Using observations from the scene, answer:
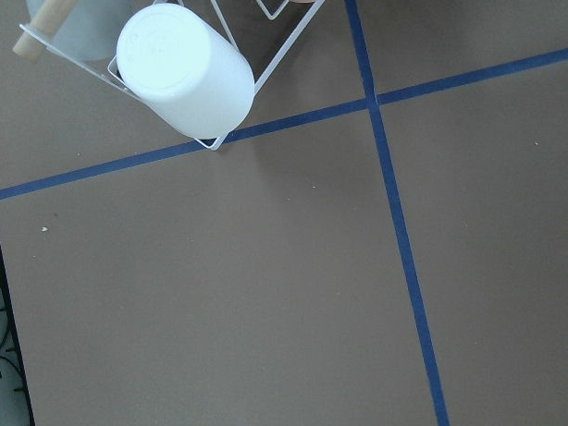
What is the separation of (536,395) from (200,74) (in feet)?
1.23

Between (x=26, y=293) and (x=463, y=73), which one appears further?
(x=26, y=293)

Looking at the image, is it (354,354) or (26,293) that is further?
(26,293)

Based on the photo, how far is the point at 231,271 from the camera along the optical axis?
16.05 inches

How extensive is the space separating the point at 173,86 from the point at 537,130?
305 mm

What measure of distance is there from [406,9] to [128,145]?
29.0cm

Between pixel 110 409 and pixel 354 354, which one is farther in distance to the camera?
pixel 110 409

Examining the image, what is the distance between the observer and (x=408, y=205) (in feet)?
1.26

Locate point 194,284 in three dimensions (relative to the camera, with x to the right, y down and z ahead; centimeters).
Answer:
(-8.6, 6.8, 41.3)

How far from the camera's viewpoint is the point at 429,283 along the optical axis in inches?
15.00

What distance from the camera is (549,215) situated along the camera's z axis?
366 millimetres

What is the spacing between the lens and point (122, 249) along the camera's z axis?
16.71 inches

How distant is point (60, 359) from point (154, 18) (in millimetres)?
354

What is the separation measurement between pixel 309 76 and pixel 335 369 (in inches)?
10.64

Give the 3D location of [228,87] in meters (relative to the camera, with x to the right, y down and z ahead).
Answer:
(-0.036, -0.081, 0.279)

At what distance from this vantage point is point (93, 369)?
428 mm

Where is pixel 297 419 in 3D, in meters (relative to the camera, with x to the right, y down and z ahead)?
(0.012, 0.191, 0.398)

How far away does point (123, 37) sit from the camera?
25.0cm

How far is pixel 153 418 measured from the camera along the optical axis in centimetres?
41.8

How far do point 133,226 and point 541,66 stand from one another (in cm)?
39.7

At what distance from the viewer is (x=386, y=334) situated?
1.267 ft
